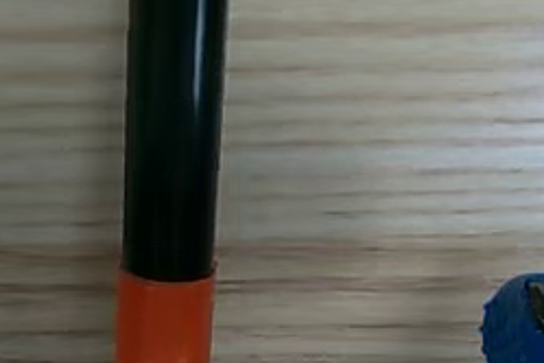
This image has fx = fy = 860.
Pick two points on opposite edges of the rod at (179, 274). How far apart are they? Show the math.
Actual size: about 1.2 cm
Opposite edges: (120, 273), (212, 276)
Size in the image = sqrt((212 - 120)^2 + (276 - 273)^2) = 92 px
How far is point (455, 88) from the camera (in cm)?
13.2
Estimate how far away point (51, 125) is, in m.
0.13
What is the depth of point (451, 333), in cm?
15.2
